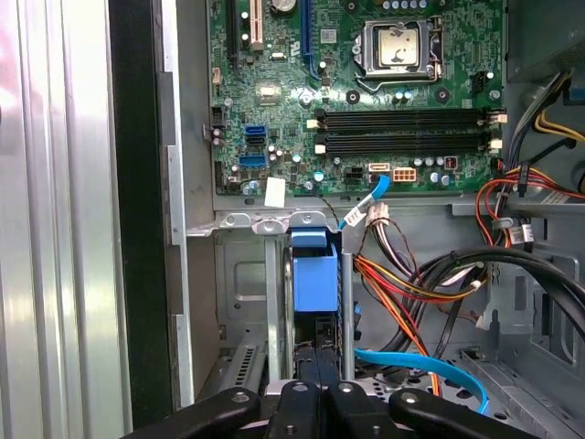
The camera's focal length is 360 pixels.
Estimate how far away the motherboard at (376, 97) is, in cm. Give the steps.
Actual size ≈ 24.3 cm
Endpoints: (211, 97), (501, 97)
Apparent size = 501 - 211 = 290 px
Distance = focal length · actual size / apparent size = 360 · 24.3 / 290 = 30.2 cm
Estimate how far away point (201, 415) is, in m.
0.10
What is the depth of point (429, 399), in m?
0.11
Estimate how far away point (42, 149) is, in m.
0.33
